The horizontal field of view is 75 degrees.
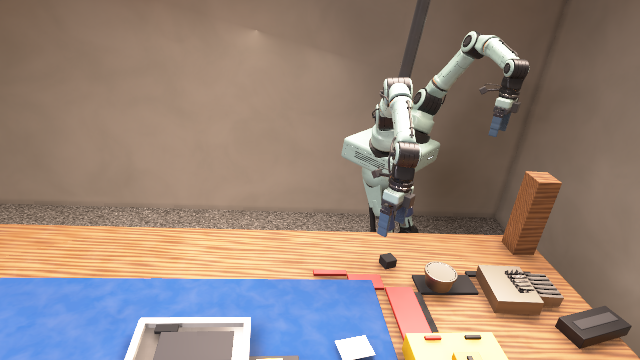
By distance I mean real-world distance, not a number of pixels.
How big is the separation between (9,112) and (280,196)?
1698mm

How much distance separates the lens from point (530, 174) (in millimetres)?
1361

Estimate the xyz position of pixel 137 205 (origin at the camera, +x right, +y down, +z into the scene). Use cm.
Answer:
(-123.3, 17.2, 283.1)

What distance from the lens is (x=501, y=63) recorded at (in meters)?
1.489

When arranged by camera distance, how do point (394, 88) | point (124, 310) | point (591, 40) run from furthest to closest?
point (591, 40) → point (394, 88) → point (124, 310)

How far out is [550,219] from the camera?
2592mm

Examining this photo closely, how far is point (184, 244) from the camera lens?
130.7cm

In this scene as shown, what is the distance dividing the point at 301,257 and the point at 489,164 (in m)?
2.132

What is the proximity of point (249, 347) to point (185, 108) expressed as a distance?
6.429ft

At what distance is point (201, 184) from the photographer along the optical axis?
9.228 ft

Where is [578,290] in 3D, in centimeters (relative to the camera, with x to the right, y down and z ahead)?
(144.7, 61.8, 234.4)

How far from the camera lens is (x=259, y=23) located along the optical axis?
7.868 ft

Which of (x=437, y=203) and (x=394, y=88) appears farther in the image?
(x=437, y=203)

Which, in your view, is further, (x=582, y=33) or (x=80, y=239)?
(x=582, y=33)

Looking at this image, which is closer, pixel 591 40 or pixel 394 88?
pixel 394 88

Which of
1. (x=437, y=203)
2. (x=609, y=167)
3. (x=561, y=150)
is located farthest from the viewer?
(x=437, y=203)

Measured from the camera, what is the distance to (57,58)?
2.366m

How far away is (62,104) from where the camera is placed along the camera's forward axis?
2.482 metres

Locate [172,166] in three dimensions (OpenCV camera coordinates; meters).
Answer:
(-0.962, -0.088, 2.732)

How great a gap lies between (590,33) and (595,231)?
1095mm

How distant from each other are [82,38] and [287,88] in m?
1.172

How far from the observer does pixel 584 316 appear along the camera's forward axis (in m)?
1.138

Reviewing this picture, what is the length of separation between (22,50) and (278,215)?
1775mm
